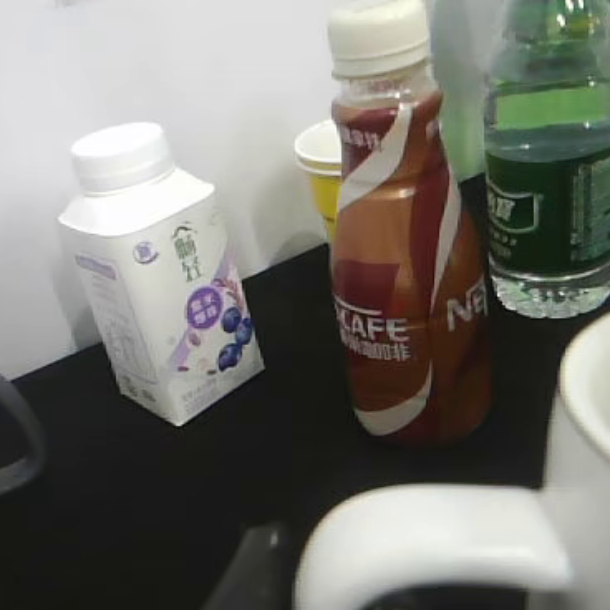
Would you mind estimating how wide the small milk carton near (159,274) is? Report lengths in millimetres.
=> about 67mm
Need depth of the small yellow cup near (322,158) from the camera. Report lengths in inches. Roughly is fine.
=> about 15in
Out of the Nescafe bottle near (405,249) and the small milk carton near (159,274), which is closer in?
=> the Nescafe bottle
